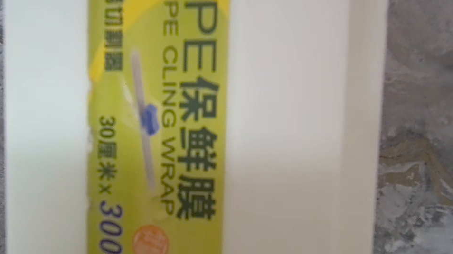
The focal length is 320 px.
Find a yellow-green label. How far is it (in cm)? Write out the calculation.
Pixel: (158, 31)
Opposite edges: (89, 172), (223, 175)
Apparent span = sqrt((223 - 89)^2 + (175 - 172)^2) = 134 px
Real span ≈ 2.7 cm
Distance = focal length * real span / apparent span = 320 * 2.7 / 134 = 6.4 cm
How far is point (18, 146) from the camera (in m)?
0.066
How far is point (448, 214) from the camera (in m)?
0.131
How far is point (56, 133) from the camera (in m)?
0.065
